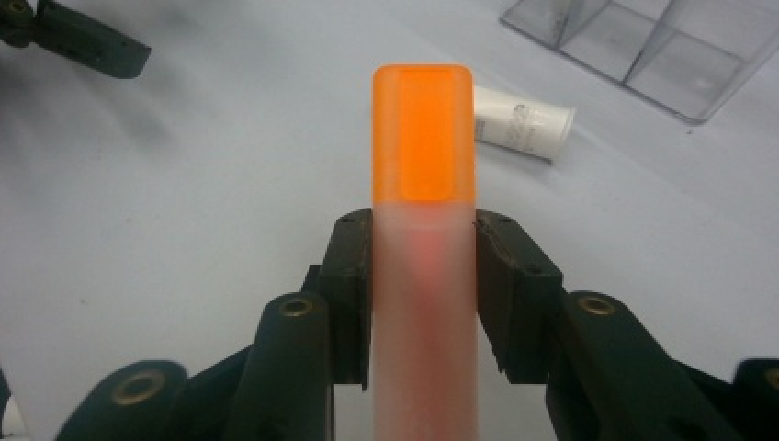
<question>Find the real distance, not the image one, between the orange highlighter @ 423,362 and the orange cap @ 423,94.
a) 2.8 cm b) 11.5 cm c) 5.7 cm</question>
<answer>c</answer>
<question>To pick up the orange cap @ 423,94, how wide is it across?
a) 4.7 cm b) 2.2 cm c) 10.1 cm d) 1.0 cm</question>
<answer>b</answer>
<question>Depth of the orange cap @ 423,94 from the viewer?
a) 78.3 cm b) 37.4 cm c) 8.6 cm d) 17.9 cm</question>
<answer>c</answer>
